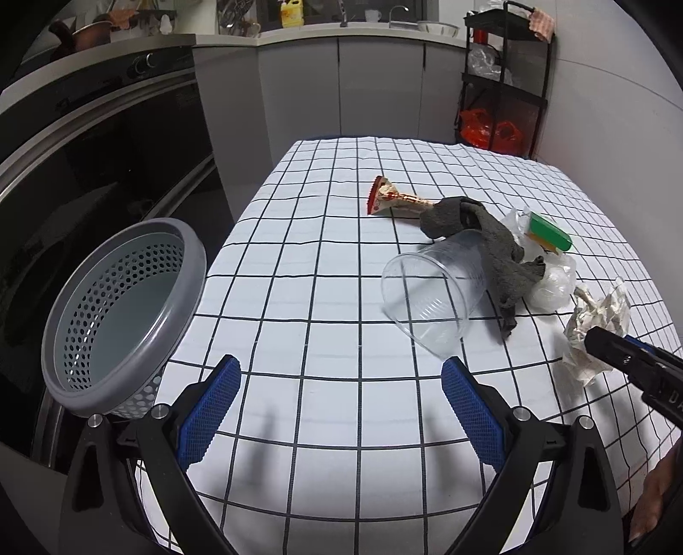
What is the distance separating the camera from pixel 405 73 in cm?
79.8

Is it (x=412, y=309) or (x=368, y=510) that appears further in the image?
(x=412, y=309)

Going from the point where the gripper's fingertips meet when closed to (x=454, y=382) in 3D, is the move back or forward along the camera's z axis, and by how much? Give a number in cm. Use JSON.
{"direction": "back", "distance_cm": 3.3}

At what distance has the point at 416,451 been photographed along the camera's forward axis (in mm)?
132

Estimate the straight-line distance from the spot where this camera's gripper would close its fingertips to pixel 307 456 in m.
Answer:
0.070

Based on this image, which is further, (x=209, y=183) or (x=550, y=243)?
(x=209, y=183)

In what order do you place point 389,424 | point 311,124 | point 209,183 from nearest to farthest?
1. point 389,424
2. point 209,183
3. point 311,124

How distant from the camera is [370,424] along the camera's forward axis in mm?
146

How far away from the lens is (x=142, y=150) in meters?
0.380

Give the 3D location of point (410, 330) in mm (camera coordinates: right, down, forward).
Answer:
(51, 33, 190)

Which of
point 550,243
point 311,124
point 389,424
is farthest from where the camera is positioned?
point 311,124

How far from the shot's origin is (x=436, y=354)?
176mm

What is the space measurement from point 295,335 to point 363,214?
168 millimetres

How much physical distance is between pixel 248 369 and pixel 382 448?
106mm

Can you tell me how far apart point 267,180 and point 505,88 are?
2.526 ft

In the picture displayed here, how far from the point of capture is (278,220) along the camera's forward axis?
293 millimetres

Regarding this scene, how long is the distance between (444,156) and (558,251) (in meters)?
0.328

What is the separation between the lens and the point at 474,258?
0.169 metres

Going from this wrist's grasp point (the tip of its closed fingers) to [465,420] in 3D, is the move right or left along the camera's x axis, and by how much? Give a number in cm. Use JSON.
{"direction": "right", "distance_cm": 4.8}

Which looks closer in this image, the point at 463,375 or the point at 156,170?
the point at 463,375

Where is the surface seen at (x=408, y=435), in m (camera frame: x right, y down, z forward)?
(0.041, 0.092, 0.139)

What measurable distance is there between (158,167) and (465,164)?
25.50 inches

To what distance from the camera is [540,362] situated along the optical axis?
0.161 m

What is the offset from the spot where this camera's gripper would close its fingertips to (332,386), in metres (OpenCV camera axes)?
(-0.006, 0.031, 0.034)

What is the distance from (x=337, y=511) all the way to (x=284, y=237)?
0.249 meters

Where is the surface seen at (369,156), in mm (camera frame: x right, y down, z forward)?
(48, -228, 419)

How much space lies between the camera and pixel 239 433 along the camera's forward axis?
5.51 inches
